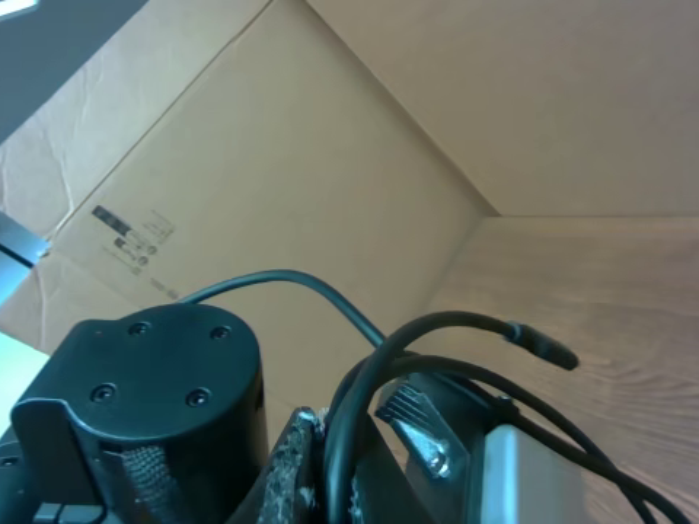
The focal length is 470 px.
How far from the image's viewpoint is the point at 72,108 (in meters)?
0.799

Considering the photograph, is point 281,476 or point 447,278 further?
point 447,278

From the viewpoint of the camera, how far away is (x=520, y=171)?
2.885 feet

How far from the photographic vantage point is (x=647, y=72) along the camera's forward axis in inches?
21.82

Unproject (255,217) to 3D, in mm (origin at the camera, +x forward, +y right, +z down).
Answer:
(927, -185, -87)

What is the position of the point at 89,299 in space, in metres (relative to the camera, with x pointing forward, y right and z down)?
(0.818, -0.455, 0.065)

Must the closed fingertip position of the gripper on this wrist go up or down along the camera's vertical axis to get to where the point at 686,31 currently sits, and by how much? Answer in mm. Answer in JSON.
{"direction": "up", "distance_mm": 275}

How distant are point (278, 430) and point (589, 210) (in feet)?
2.407

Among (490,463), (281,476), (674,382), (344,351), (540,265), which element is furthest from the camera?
(344,351)

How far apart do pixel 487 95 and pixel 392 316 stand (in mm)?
511

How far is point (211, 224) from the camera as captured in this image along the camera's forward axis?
0.894 metres

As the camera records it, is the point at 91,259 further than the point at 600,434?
Yes

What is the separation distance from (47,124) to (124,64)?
16.8 centimetres

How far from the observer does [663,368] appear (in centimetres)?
59.1

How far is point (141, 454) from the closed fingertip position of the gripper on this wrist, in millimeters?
61

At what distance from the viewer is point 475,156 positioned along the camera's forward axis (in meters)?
0.931

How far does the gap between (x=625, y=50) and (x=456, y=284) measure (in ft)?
1.912

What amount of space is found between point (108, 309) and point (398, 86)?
67.0 centimetres

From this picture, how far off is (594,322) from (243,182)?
655mm

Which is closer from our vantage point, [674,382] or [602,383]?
[674,382]

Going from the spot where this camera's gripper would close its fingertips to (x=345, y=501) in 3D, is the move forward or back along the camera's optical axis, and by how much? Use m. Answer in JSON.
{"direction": "back", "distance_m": 0.025}

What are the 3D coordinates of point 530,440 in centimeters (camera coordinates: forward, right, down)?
(13.1, 5.0, 4.9)

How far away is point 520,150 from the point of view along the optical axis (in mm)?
829

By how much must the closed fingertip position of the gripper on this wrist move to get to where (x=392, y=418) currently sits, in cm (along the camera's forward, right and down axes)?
(5.3, 1.5, 1.4)

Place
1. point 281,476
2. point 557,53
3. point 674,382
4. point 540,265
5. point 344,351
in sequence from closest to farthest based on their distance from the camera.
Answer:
point 281,476 < point 674,382 < point 557,53 < point 540,265 < point 344,351

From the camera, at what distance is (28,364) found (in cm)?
320.1

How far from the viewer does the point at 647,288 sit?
0.678 m
